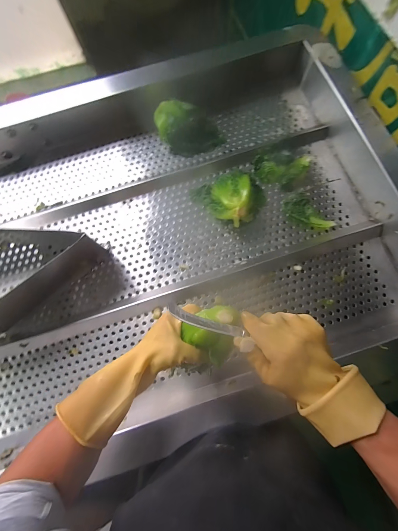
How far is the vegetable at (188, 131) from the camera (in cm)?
67.3
